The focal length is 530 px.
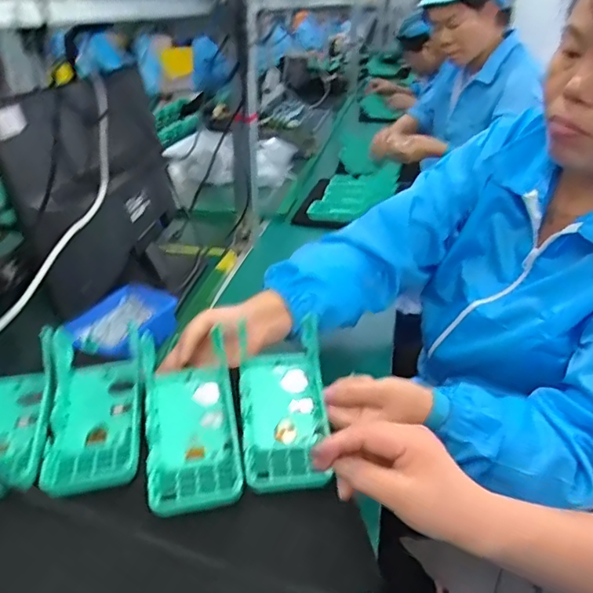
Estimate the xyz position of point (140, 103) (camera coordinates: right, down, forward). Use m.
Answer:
(-0.272, -0.337, 0.929)

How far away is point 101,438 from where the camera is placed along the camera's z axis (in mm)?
474

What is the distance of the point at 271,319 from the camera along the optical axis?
62.6cm

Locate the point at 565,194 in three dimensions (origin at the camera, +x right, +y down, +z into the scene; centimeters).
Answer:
(32.4, -12.3, 64.1)

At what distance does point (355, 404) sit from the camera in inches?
20.27

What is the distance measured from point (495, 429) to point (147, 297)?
0.50 meters

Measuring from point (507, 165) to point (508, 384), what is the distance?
0.29 meters

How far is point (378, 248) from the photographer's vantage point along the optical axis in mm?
716

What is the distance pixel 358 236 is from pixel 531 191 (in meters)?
0.22

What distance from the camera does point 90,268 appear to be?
74.6cm

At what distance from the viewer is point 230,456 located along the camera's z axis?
453 mm

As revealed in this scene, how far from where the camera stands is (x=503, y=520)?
0.38 metres

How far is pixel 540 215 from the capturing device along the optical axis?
66.7 cm

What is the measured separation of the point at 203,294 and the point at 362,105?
170.6 cm

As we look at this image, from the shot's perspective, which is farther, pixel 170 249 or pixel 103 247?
pixel 170 249

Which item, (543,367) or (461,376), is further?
(461,376)

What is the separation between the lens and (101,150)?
74.9cm

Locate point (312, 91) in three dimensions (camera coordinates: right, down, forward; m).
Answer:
(0.080, -1.015, 2.633)

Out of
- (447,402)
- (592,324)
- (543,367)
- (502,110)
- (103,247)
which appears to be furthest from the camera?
(502,110)

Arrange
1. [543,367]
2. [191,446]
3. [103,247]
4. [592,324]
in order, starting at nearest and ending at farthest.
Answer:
[191,446] → [592,324] → [543,367] → [103,247]

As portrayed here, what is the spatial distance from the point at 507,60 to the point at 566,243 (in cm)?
117.5

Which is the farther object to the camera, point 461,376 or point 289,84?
point 289,84

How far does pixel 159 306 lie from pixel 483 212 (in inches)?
18.57
